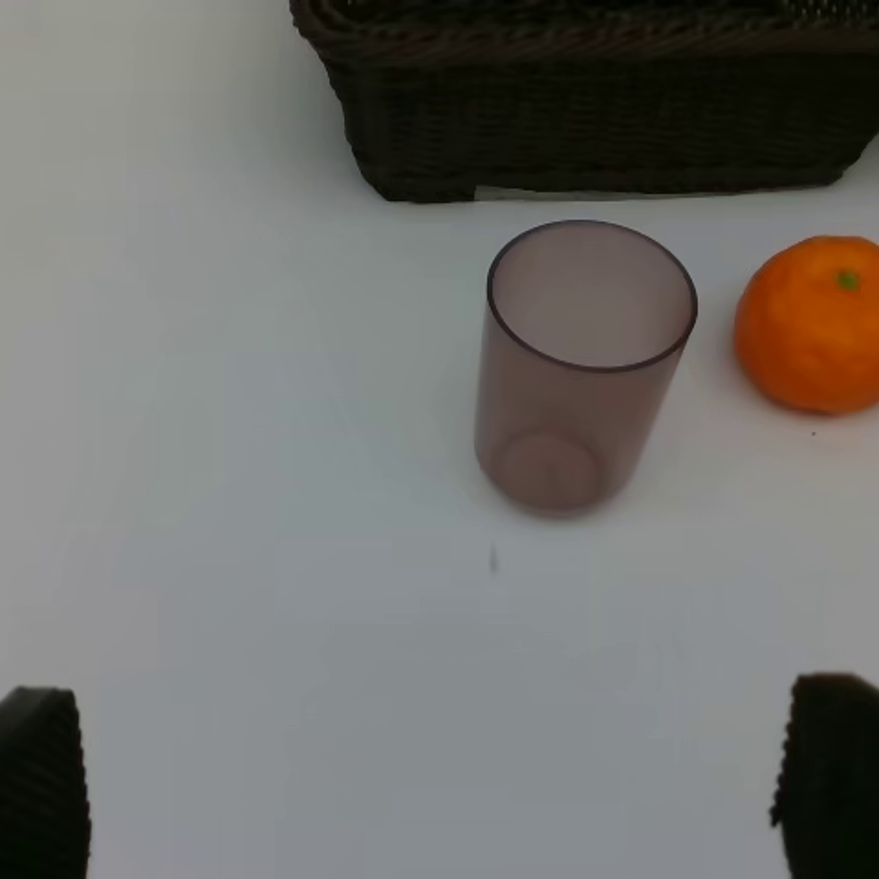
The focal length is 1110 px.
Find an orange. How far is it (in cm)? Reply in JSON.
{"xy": [834, 323], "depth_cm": 43.1}
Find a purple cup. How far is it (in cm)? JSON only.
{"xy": [577, 367], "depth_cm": 35.3}
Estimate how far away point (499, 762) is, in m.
0.38
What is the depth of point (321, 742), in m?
0.38
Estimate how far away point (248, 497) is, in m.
0.44
